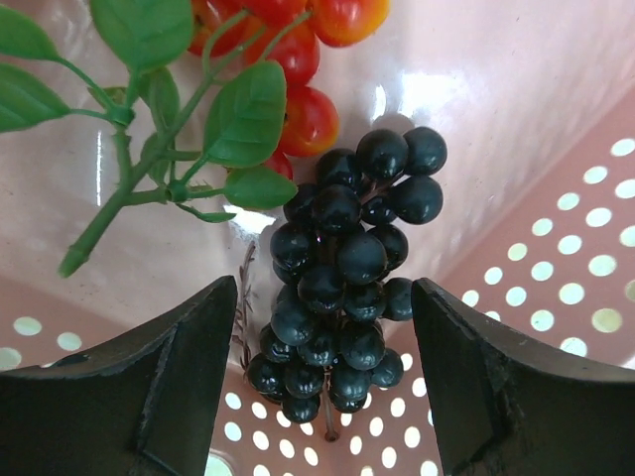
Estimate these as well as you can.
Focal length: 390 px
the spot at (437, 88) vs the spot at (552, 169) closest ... spot at (437, 88)
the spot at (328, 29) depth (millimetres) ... 108
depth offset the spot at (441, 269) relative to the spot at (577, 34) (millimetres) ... 42
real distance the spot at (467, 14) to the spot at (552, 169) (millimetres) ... 83
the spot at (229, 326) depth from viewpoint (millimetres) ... 141
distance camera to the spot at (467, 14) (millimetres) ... 140
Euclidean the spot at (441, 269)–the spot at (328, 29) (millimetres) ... 127
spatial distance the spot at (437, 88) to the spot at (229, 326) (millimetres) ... 120
